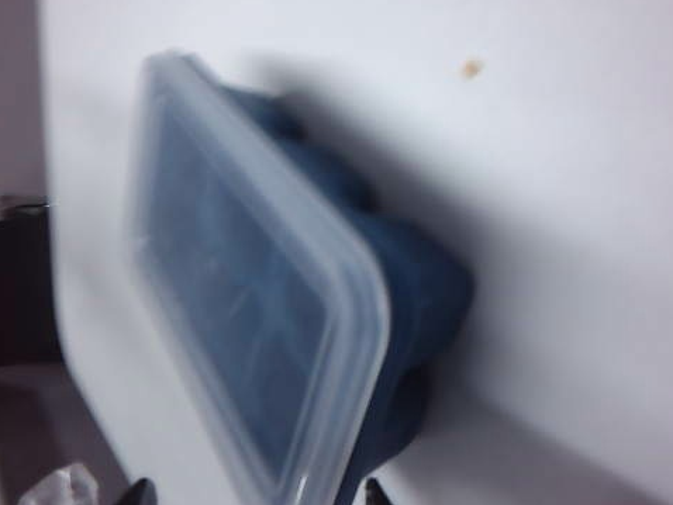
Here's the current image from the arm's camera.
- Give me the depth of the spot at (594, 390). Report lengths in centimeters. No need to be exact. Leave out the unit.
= 11
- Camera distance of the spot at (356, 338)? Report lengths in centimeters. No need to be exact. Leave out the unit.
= 11
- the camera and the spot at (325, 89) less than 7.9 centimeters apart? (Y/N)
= N
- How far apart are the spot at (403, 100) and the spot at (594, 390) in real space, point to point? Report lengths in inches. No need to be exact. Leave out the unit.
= 3
